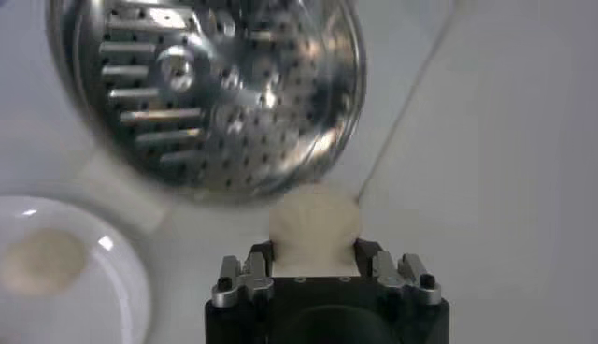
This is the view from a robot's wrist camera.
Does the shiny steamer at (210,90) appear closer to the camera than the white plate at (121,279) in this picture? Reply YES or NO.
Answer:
YES
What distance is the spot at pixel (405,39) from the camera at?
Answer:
The spot at pixel (405,39) sits about 66.8 cm away.
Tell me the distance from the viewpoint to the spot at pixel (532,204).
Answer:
I'd estimate 80.4 cm.
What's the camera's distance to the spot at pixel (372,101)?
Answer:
Depth: 63.1 cm.
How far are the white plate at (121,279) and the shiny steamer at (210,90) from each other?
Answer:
About 29.4 cm apart.
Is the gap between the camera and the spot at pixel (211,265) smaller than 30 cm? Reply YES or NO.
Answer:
NO
